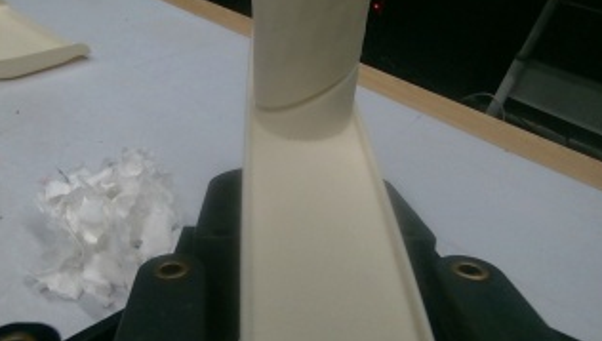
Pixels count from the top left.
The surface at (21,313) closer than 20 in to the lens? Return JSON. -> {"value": true}
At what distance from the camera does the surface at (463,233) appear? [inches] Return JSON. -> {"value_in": 11.2}
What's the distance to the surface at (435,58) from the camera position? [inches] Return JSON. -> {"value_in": 71.1}
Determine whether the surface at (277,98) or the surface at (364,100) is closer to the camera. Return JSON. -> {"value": "surface at (277,98)"}
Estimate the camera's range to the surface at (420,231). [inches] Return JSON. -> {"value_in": 3.4}
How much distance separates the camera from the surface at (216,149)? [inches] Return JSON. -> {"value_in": 12.4}
